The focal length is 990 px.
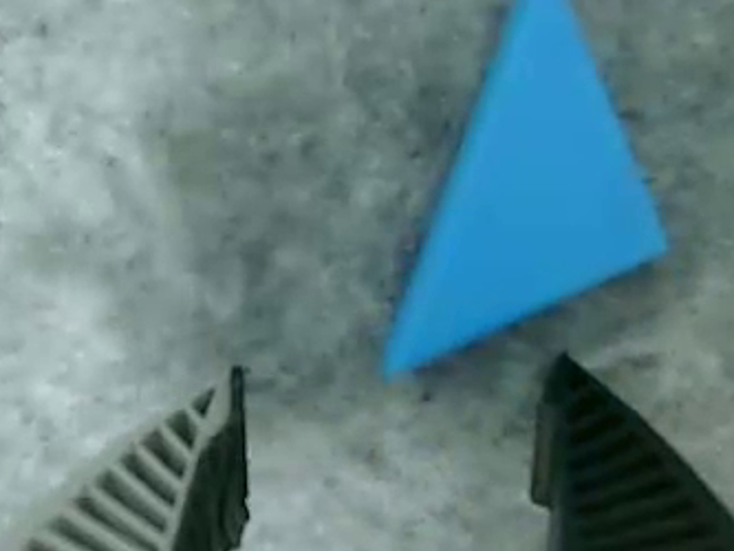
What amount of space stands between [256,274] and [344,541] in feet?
0.123

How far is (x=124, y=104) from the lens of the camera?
11.1cm

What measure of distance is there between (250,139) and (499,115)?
0.028 meters

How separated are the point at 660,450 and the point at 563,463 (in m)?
0.010

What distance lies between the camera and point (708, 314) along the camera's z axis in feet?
0.400

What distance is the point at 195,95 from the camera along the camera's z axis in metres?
0.111

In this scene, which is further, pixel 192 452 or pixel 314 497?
pixel 314 497

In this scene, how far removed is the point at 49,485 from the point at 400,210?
0.182 feet

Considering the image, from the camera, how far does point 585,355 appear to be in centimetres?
12.3

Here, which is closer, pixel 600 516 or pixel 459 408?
pixel 600 516

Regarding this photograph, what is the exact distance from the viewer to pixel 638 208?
0.346ft

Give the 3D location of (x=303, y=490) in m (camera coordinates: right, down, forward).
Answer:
(-0.008, 0.027, 0.126)

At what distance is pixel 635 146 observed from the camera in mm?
115

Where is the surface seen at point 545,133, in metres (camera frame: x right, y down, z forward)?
(0.019, -0.015, 0.104)

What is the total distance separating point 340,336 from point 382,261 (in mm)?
11

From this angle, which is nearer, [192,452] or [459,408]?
[192,452]

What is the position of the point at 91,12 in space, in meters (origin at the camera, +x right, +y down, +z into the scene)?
(-0.030, -0.029, 0.108)

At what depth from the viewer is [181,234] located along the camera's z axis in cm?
11.6

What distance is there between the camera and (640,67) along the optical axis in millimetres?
113

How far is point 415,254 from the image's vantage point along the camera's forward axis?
117mm
